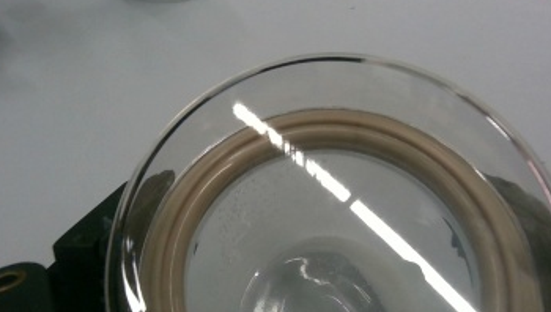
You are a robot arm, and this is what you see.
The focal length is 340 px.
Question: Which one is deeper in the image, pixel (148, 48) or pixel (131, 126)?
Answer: That would be pixel (148, 48).

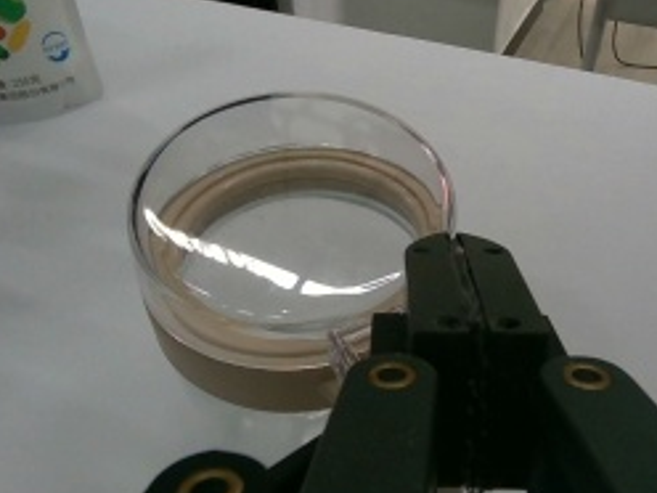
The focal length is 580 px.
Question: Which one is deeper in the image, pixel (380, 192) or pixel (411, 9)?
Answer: That would be pixel (411, 9).

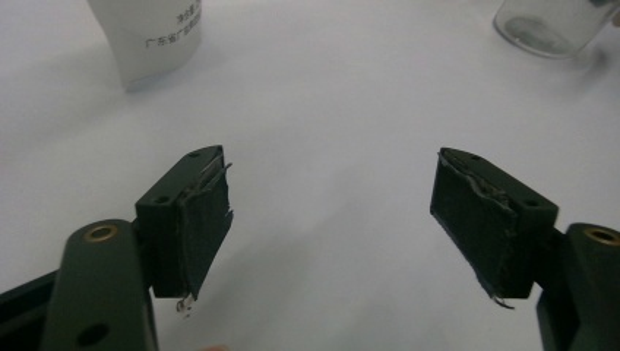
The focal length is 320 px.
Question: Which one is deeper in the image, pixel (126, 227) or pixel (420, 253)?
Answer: That would be pixel (420, 253).

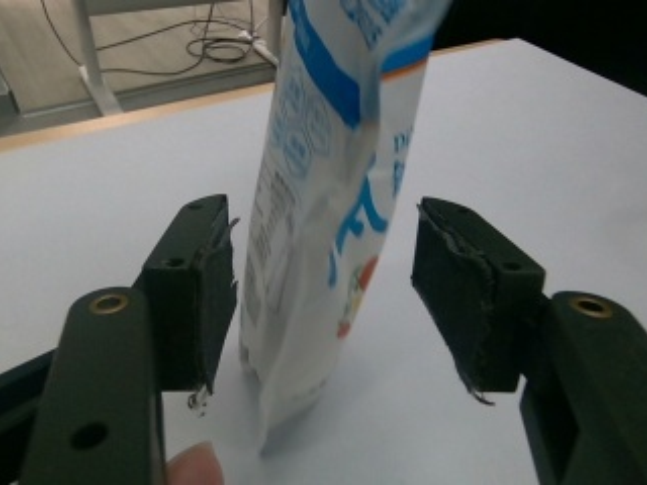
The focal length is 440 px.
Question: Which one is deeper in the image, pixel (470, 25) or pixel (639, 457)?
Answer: That would be pixel (470, 25).

